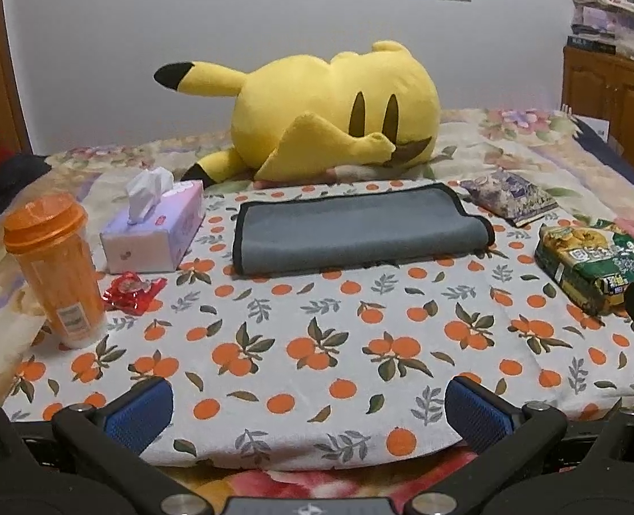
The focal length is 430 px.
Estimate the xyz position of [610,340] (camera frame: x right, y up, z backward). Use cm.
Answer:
(28.8, -7.7, -33.6)

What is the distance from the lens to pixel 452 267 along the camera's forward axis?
465 millimetres

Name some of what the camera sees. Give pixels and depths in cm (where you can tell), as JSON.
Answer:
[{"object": "orange bottle", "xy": [57, 269], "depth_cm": 32.5}, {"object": "purple packet", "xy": [507, 195], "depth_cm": 56.9}, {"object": "yellow plush toy", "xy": [330, 114]}, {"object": "orange-print cloth", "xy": [336, 337], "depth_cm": 37.5}]

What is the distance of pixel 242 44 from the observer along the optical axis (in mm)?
1627

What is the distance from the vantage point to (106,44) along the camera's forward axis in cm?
154.3

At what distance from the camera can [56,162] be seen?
911 millimetres

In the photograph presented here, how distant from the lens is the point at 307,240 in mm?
488

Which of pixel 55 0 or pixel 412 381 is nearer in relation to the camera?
pixel 412 381

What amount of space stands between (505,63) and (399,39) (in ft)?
1.75

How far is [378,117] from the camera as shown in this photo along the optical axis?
0.73 m

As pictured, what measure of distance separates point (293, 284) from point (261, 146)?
36.8 cm

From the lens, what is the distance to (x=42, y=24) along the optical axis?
4.690 feet

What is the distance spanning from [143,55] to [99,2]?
0.35m

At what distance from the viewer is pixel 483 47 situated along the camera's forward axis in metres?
1.68

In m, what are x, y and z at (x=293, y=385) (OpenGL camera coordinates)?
(-0.019, -0.101, -0.326)

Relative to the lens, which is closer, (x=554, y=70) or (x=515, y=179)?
(x=515, y=179)

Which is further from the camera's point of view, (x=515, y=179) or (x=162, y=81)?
(x=162, y=81)

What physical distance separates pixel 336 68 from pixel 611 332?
2.134 ft
